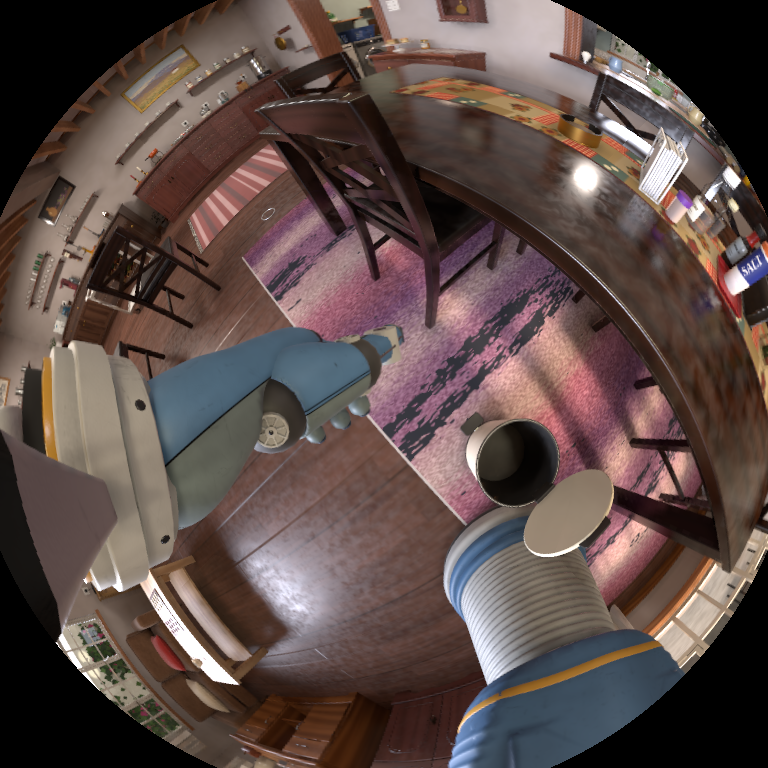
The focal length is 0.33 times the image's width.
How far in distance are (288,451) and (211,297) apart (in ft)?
4.272

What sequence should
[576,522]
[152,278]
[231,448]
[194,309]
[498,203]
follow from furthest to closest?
[194,309]
[152,278]
[576,522]
[498,203]
[231,448]

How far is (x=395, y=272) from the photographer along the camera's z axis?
1.134 metres

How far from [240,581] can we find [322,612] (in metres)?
0.613

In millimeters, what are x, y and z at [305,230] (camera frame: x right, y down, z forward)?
(-495, -969, 1336)

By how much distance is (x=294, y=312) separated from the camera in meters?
1.237

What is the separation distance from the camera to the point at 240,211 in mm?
1621

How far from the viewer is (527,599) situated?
37.9cm

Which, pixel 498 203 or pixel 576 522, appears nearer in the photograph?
pixel 498 203

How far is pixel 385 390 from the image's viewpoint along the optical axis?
1.057 metres

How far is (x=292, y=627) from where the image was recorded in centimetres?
96.8

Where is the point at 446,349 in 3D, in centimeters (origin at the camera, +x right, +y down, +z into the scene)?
(26.0, -14.4, 102.2)

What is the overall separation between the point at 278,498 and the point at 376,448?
0.592 m

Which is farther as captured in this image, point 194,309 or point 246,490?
point 194,309

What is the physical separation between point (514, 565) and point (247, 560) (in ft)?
4.710

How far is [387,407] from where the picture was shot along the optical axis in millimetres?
1044

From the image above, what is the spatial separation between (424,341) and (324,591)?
1.349m

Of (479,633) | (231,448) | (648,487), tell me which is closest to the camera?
(231,448)

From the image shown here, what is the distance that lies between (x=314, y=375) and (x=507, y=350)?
1009 mm

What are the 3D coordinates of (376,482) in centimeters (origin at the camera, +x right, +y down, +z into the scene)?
(-3.2, 41.6, 101.0)

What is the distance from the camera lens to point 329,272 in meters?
1.226

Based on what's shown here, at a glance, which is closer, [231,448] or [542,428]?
[231,448]

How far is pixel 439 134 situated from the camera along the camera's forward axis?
0.330m
